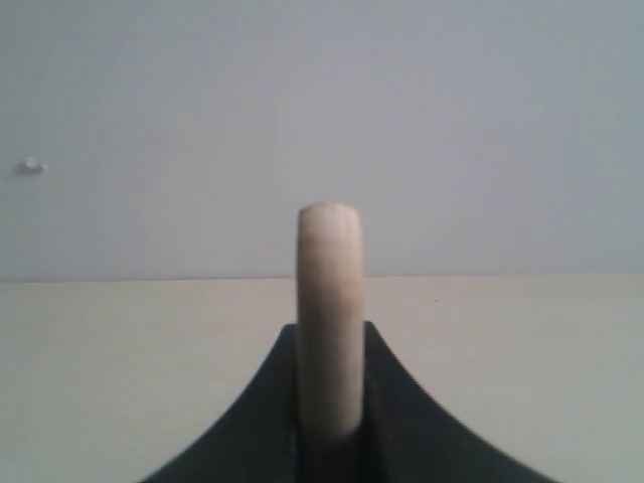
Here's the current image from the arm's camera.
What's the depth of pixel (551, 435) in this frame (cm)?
Its depth is about 32.4 cm.
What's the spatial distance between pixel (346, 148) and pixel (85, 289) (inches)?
Looks like 12.0 in.
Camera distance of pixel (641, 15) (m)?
About 0.411 m.
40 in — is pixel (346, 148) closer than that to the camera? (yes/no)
yes
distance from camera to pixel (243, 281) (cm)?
52.0 cm.
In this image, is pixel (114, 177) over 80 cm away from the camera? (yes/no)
no
